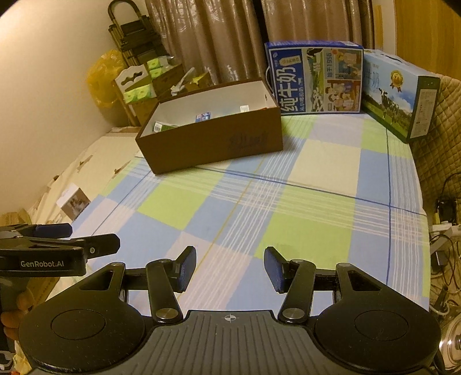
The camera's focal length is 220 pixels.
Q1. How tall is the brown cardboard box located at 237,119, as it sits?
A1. 11.6 cm

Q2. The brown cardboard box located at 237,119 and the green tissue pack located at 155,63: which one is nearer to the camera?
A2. the brown cardboard box

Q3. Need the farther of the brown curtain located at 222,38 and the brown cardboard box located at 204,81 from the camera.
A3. the brown curtain

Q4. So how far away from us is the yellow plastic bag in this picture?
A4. 124.7 cm

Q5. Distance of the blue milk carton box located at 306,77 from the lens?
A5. 50.5 cm

